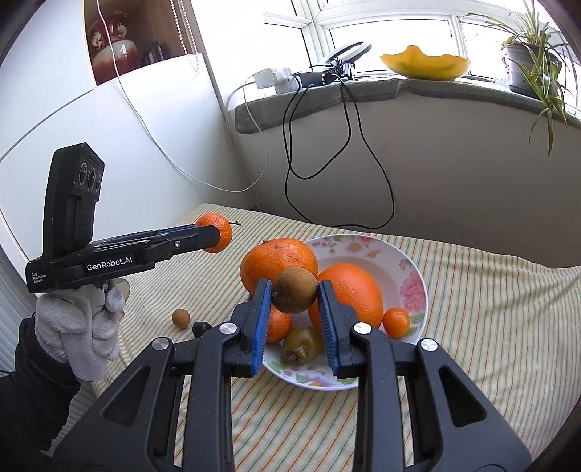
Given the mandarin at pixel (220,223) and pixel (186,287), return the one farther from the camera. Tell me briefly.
Pixel (186,287) is further.

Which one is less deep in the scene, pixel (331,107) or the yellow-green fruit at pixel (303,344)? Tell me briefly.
It's the yellow-green fruit at pixel (303,344).

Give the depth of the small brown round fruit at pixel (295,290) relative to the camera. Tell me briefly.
It's roughly 11.3 cm from the lens.

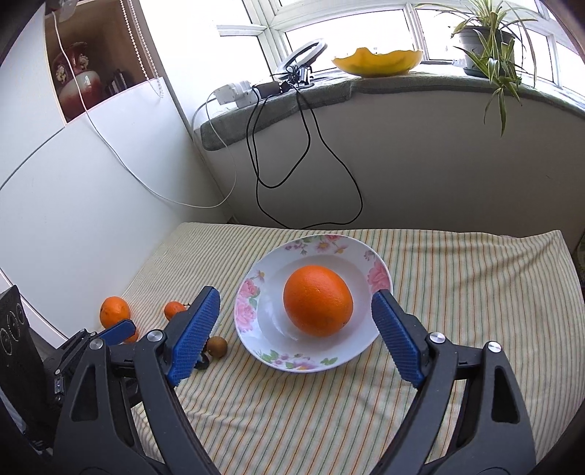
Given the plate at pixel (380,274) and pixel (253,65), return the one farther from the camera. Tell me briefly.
Pixel (253,65) is further.

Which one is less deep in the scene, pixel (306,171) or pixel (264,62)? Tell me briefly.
It's pixel (306,171).

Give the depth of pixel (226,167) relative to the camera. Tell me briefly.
It's roughly 58.5 cm from the lens.

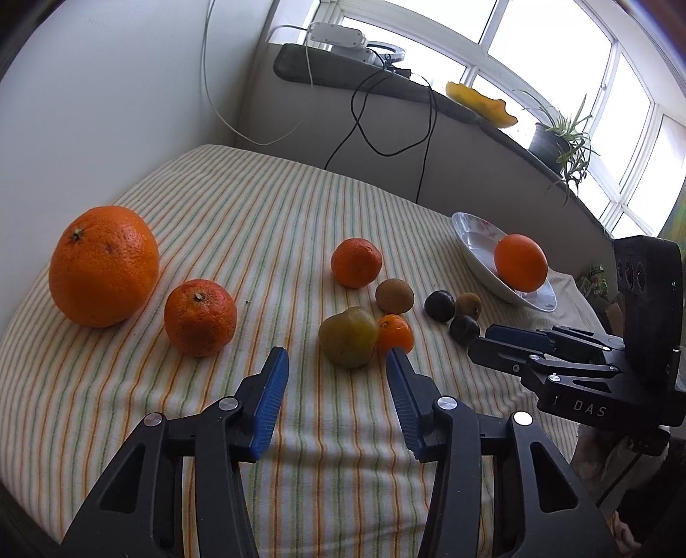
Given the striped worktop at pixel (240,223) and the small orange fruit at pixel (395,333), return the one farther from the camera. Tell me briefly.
The striped worktop is further.

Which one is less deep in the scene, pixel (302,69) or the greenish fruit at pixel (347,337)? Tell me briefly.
It's the greenish fruit at pixel (347,337).

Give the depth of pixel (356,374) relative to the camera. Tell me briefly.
It's roughly 14.2 cm from the lens.

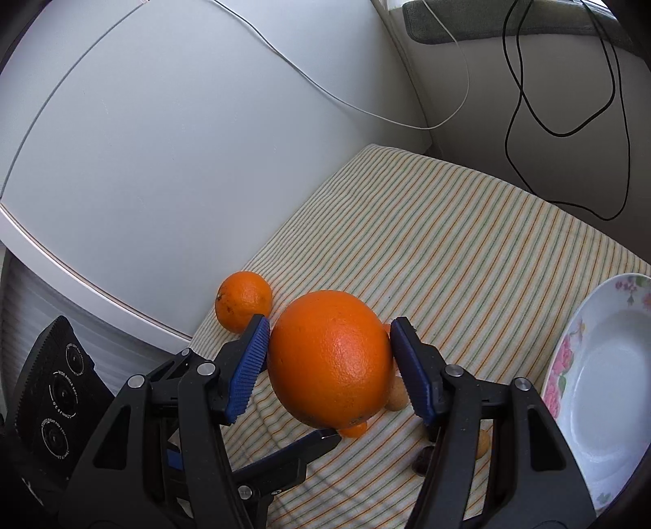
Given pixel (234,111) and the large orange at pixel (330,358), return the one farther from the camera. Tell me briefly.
Pixel (234,111) is further.

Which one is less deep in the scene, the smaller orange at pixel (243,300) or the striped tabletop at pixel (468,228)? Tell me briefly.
It's the striped tabletop.

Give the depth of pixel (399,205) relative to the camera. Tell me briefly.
It's roughly 26.5 cm from the lens.

